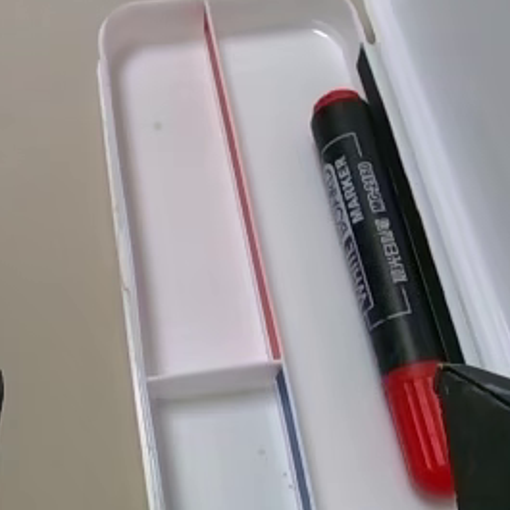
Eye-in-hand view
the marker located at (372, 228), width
1.7 cm.

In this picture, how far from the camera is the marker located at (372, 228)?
21.3 cm.

